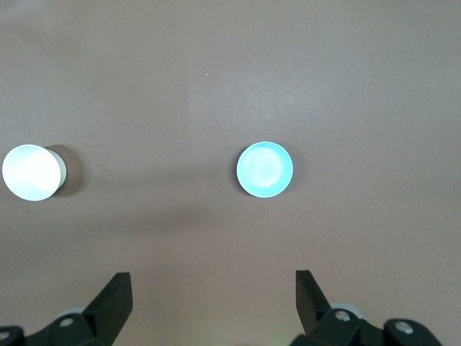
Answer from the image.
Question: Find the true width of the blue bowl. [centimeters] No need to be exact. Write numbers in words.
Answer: twelve centimetres

